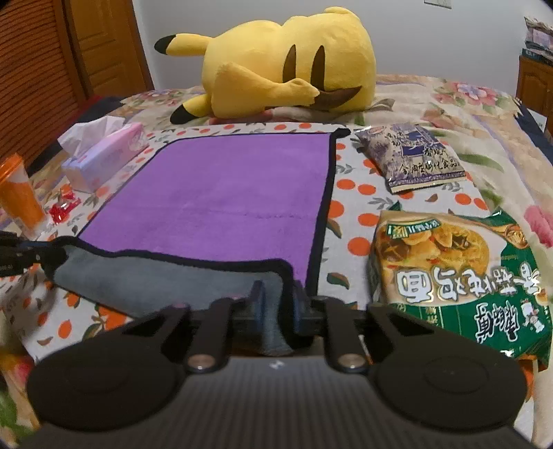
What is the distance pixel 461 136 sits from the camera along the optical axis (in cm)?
36.5

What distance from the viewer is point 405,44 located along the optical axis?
1.056 m

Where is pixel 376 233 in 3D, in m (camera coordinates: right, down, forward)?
(0.069, 0.005, 0.171)

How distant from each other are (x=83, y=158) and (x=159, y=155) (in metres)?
0.141

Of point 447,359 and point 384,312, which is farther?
point 384,312

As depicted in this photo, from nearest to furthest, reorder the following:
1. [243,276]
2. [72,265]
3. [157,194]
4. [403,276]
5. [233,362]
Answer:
[233,362] < [403,276] < [243,276] < [72,265] < [157,194]

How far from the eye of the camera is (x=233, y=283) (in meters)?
0.168

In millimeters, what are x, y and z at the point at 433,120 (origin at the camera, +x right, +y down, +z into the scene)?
(334, -227, 441)

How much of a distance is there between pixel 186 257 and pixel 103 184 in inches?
11.25

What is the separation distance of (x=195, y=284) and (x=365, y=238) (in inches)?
5.67

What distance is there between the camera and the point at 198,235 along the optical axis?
0.237 metres

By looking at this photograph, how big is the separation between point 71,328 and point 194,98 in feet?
1.964

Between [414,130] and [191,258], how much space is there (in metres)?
0.317

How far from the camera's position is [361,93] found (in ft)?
1.437

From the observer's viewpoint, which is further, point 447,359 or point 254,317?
point 254,317

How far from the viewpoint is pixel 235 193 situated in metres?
0.280

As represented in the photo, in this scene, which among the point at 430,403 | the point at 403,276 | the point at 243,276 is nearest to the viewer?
the point at 430,403

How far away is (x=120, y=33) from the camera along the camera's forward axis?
114.8cm

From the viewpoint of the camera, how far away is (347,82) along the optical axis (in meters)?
0.415

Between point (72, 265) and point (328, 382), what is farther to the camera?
point (72, 265)

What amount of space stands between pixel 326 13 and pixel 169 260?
0.548 meters

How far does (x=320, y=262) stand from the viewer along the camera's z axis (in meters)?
0.200

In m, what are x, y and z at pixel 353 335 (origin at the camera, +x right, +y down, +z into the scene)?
(0.022, 0.032, 0.068)
